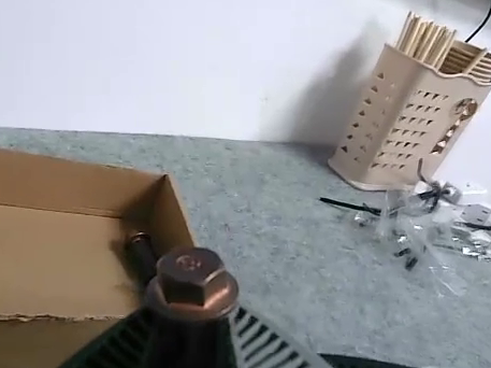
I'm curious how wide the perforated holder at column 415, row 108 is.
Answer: 0.133 m
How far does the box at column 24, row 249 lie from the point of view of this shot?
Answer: 0.324 m
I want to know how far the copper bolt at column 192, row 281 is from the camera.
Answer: 0.112 m
